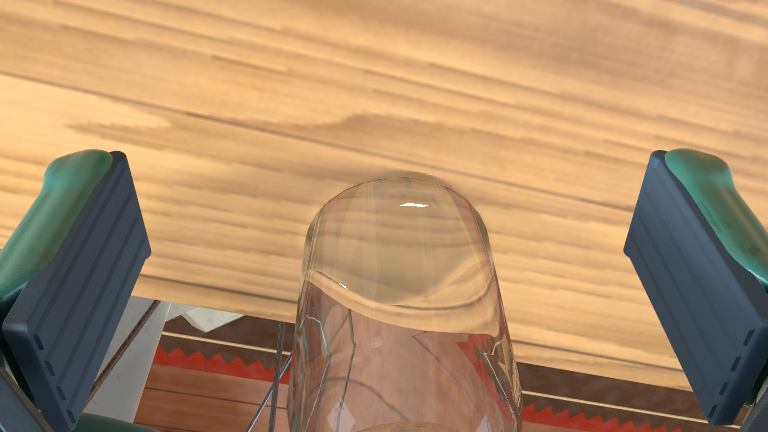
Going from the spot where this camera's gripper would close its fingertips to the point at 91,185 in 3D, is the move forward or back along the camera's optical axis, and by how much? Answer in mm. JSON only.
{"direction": "back", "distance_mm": 18}

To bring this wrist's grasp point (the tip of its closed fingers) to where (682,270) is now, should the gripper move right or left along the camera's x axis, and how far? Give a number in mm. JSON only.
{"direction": "right", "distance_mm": 49}

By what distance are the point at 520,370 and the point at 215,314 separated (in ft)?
2.516

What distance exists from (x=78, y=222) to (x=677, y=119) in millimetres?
316

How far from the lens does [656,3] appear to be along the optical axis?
0.315 meters

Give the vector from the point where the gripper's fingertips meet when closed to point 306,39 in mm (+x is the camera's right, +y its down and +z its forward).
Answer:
(-37, -79, 186)

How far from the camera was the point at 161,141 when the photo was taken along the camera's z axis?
35.4cm

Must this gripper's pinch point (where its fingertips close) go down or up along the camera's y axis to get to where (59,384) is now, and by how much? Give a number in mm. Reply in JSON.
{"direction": "down", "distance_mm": 28}

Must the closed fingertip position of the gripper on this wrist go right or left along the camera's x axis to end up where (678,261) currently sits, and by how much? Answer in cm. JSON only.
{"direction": "right", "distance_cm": 4.9}

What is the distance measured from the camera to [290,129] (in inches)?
13.84

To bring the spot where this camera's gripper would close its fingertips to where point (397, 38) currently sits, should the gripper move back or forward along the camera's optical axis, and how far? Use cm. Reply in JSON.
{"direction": "forward", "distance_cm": 18.7}

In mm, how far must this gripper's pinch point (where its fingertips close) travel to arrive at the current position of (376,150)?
226

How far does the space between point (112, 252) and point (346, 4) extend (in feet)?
0.719

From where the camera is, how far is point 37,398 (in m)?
0.103

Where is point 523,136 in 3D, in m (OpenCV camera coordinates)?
(0.071, -0.041, 0.357)

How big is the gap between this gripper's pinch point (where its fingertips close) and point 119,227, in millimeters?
50

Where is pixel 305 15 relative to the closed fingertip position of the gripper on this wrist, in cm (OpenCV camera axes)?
(-3.7, -8.8, 17.9)

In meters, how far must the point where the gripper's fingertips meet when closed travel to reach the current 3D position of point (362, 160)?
0.229

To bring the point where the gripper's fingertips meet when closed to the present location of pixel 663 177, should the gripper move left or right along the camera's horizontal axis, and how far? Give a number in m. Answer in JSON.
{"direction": "right", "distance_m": 0.049}

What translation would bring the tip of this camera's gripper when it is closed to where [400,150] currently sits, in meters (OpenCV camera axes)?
(0.008, -0.031, 0.224)
